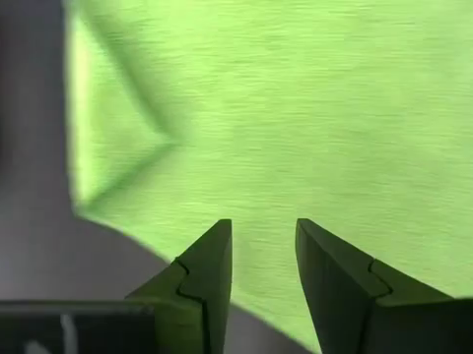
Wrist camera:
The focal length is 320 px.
offset from gripper axis to the green cloth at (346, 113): Right: 3.5 centimeters, up: 3.7 centimeters.
depth to the green cloth: 13.0 centimeters.
